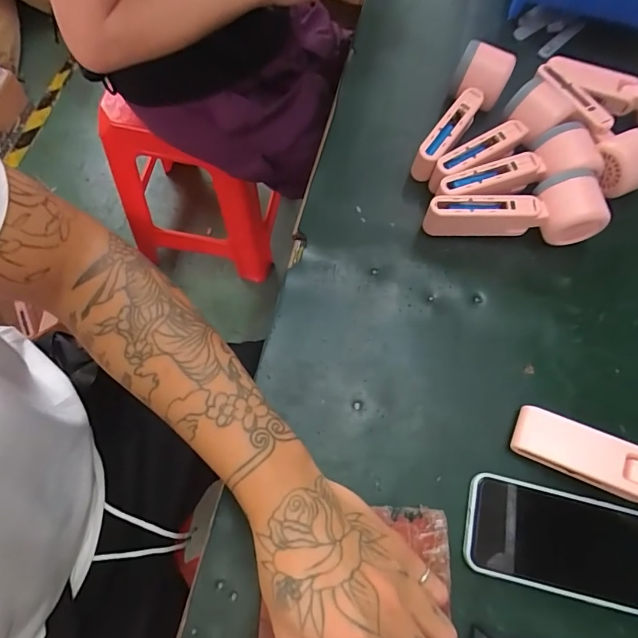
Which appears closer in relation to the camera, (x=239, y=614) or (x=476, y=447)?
(x=239, y=614)

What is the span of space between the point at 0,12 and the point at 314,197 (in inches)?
52.39

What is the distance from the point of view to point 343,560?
0.854 ft

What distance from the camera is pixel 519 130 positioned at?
17.31 inches

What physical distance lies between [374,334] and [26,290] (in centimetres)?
28.3

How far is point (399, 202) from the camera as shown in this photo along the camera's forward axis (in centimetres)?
46.4

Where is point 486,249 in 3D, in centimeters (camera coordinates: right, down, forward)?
(16.9, -7.0, 44.6)

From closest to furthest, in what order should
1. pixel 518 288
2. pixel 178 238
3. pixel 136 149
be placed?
pixel 518 288, pixel 136 149, pixel 178 238

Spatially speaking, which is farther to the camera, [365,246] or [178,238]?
[178,238]

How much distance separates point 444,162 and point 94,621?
1.837 ft

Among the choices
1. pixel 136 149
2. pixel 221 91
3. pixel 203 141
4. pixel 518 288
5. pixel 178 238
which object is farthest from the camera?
pixel 178 238

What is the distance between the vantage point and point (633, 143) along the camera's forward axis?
0.439m

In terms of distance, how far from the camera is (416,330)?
0.420m

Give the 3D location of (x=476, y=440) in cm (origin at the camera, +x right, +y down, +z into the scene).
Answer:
(13.7, 10.5, 38.6)

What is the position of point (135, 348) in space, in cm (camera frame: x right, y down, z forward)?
(-13.1, 2.1, 31.5)

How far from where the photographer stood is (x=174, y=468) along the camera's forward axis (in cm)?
49.3

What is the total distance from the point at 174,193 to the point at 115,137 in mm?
433

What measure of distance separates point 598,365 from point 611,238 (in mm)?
136

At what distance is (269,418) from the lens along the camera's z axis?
311 millimetres

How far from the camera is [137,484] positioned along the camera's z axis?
478 mm

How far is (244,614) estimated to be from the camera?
33.1cm

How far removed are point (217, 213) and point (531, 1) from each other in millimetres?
899
